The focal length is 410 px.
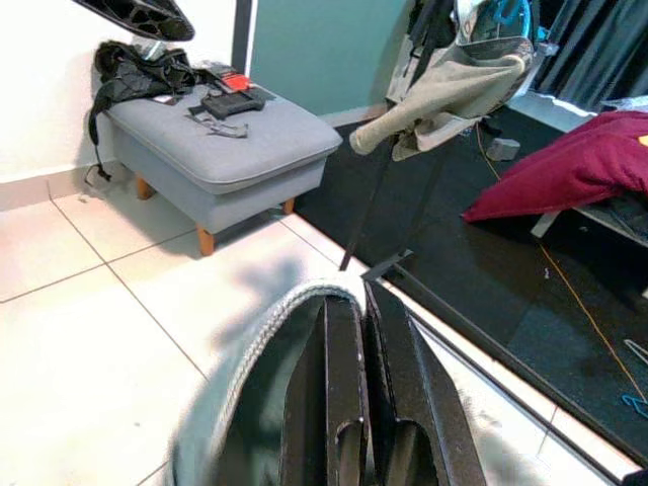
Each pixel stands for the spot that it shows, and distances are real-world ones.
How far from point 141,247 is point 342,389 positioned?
1.266m

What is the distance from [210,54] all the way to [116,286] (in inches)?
32.61

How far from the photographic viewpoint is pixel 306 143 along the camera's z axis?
3.870 ft

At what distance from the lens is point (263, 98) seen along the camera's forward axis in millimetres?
1285

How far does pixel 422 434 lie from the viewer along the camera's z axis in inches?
2.58

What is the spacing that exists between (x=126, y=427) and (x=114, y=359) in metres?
0.165

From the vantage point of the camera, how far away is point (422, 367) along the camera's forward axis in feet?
0.246

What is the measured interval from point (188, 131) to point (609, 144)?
1.393m

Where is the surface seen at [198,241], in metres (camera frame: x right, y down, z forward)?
(-0.391, 0.012, 1.279)

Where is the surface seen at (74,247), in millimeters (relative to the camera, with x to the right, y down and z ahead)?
(-706, 28, 1158)

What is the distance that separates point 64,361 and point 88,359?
4.7 cm

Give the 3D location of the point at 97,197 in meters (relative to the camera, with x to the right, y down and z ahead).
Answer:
(-0.738, -0.128, 1.336)

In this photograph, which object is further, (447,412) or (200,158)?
(200,158)

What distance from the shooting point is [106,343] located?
3.154 ft

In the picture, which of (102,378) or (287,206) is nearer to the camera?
(102,378)

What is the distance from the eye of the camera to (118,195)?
1366mm

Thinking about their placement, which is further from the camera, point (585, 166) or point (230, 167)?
point (585, 166)

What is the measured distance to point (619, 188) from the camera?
1.387 metres

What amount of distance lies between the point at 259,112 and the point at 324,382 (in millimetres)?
1235

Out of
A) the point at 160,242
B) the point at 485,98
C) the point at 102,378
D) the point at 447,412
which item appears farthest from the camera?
the point at 160,242

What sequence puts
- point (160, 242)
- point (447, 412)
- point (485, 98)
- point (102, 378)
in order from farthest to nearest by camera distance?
1. point (160, 242)
2. point (102, 378)
3. point (485, 98)
4. point (447, 412)

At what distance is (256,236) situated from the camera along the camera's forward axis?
1.355m

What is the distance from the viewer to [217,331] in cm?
104.2
